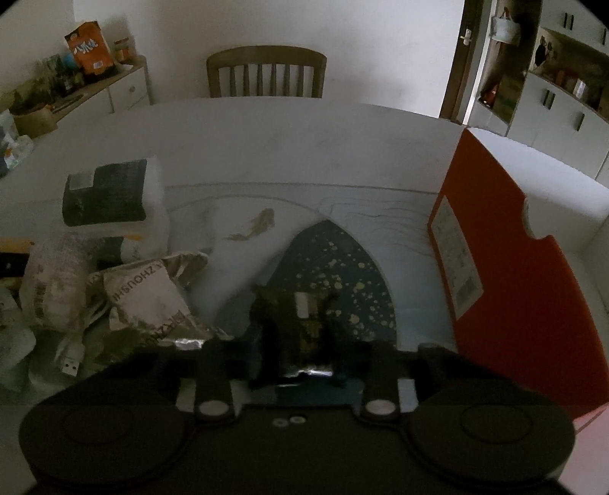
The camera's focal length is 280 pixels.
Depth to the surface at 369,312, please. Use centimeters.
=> About 19.5 centimeters from the camera.
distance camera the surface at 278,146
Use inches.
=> Roughly 13.5 inches.
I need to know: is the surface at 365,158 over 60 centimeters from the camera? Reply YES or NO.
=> NO
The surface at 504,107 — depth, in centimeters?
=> It's about 173.7 centimeters away.
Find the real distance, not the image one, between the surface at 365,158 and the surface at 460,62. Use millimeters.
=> Estimated: 2961 millimeters.
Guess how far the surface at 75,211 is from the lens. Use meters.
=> About 0.188 meters from the camera.
